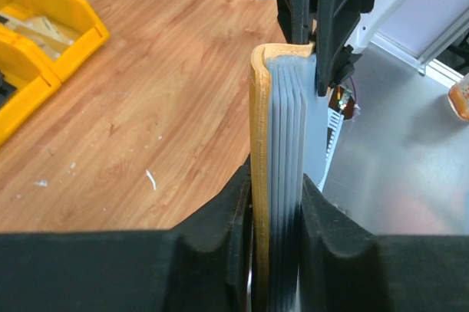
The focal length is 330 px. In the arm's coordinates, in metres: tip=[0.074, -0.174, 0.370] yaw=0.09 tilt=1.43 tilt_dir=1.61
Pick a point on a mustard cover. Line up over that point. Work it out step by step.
Mustard cover: pixel (258, 112)
Going straight down, the gripper lands at: (187, 277)
Offset right in the image: about -0.024 m, ignoring height (the point only appears right of the landing spot because of the viewpoint)
Offset up in the image: about -0.007 m, ignoring height (the point only appears above the landing spot because of the viewpoint)
Image right, in the arm's axes = (cos(yaw), sin(yaw)) = (cos(0.09), sin(0.09)) = (0.996, 0.090)
Image up, in the arm's axes = (-sin(yaw), cos(yaw)) = (-0.090, 0.996)
Move = offset right * image right + offset up * image up = -0.024 * (0.996, 0.090) + (-0.007) * (-0.090, 0.996) = (-0.023, -0.009) m
Goal = tip + move = (0.074, -0.174) + (-0.023, -0.009) = (0.051, -0.183) m
Distance to move = sqrt((-0.023)^2 + (-0.009)^2) = 0.025 m
Lined up before moving (within 0.02 m)? 0.025 >= 0.02, so no
